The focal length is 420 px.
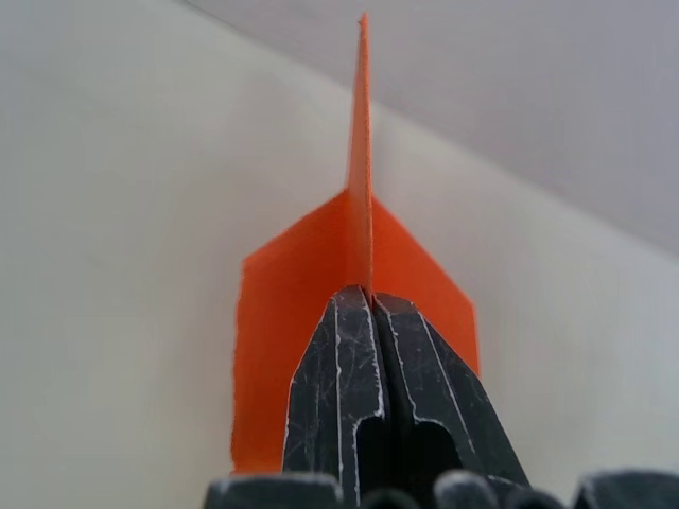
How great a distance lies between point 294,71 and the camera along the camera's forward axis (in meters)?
0.155

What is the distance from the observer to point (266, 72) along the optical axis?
153mm

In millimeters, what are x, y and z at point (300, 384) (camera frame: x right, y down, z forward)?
(-6, 21, 65)

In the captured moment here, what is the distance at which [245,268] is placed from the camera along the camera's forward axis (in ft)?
0.415

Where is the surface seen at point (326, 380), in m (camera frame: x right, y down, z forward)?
(-0.002, 0.020, 0.064)

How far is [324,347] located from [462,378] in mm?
23

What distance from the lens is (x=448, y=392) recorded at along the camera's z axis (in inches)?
2.45

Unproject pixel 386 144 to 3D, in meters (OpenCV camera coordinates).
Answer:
(0.018, -0.041, 0.158)

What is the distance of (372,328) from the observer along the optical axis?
0.243 feet

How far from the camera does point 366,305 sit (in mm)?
81

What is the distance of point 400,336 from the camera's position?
0.070 m

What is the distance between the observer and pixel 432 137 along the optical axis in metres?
0.165

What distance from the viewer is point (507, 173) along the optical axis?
17.2cm
